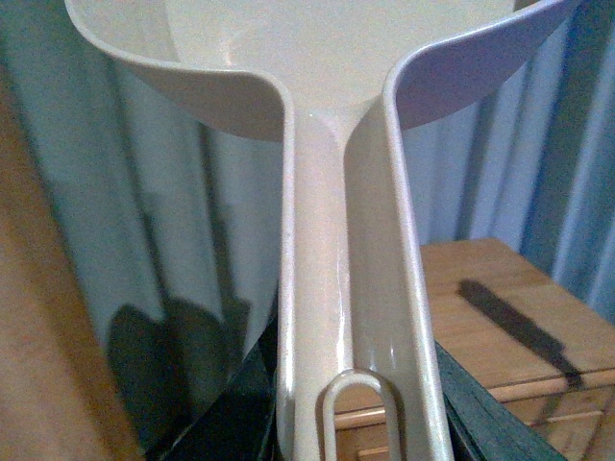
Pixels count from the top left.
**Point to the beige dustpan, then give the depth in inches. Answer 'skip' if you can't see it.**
(346, 145), 4.5 inches

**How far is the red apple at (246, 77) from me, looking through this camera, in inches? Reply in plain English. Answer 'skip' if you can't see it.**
skip

